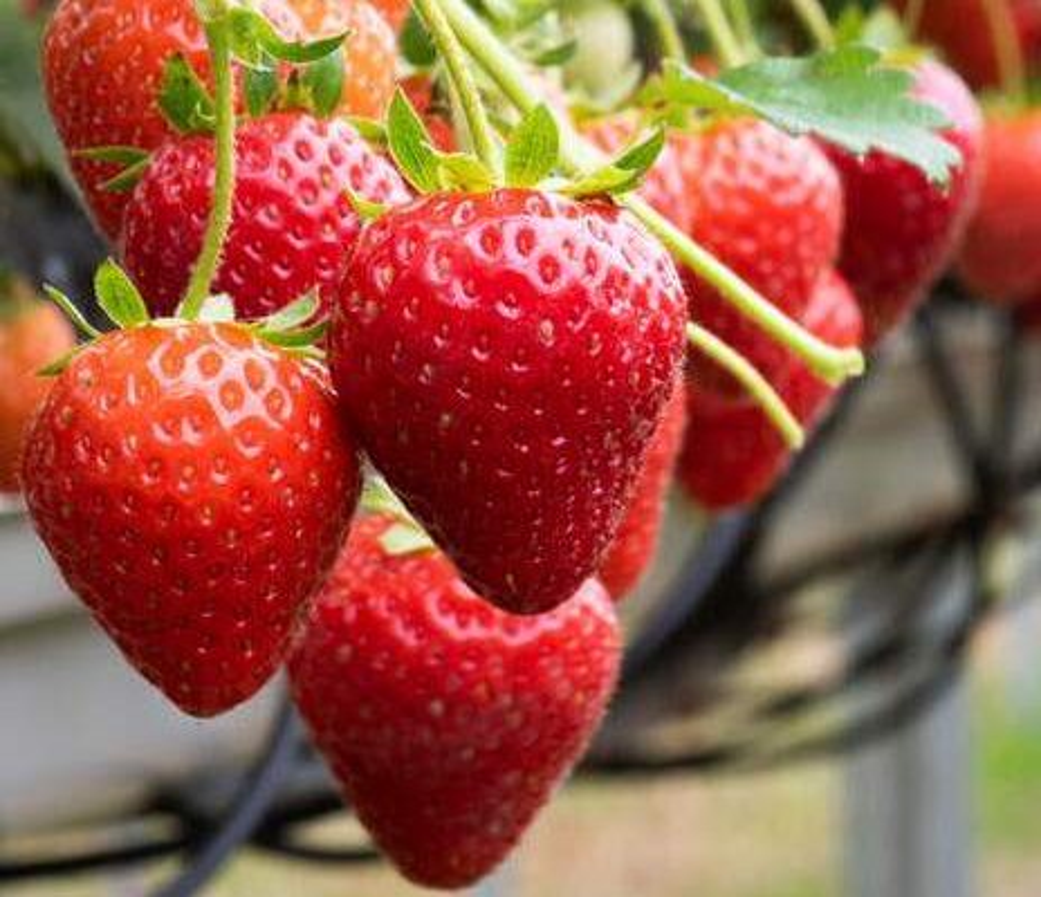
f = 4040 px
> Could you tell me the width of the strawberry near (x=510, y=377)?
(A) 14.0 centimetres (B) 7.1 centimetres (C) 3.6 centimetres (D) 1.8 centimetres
(C) 3.6 centimetres
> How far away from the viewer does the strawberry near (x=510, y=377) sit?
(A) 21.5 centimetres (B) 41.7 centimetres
(B) 41.7 centimetres
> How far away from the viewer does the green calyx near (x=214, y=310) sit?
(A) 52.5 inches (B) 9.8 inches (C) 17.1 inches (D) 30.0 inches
(C) 17.1 inches
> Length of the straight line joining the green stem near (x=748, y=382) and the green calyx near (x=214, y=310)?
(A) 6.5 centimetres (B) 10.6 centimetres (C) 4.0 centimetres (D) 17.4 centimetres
(A) 6.5 centimetres
